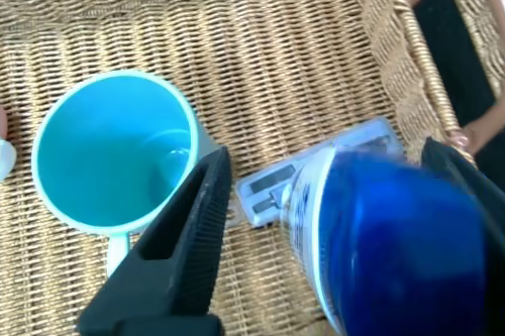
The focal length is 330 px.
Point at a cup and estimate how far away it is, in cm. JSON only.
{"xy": [122, 141], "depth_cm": 20.2}
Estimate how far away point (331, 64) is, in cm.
27.6
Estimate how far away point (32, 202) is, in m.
0.24
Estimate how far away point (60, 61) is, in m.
0.27
